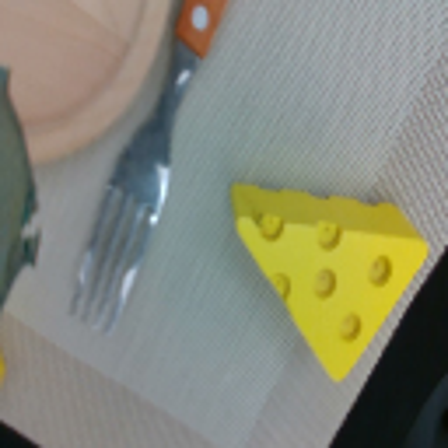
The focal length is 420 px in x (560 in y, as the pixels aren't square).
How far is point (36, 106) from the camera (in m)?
0.172
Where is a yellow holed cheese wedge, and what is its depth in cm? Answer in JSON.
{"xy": [341, 267], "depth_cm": 17.3}
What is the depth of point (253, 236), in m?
0.168
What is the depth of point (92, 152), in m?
0.183
